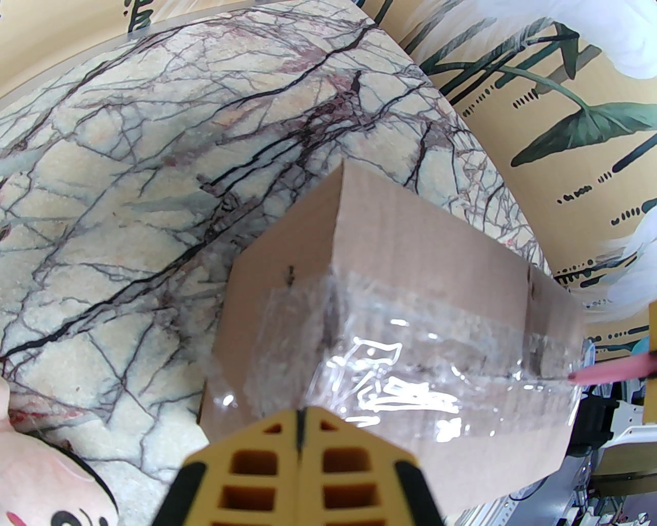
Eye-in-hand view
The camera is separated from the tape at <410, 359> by 11 cm.
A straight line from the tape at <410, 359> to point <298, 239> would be 6 cm long.
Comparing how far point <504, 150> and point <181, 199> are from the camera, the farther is point <504, 150>.
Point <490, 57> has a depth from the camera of 42 cm.
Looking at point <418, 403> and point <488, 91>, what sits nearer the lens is point <418, 403>.
